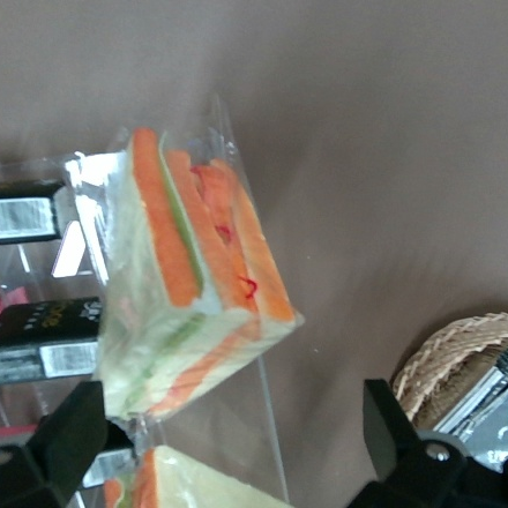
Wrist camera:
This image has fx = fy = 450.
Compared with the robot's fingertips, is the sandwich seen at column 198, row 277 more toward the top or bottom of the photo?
top
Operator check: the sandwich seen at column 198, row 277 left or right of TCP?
left
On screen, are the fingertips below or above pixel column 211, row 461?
above
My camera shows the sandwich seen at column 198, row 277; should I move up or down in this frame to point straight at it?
up
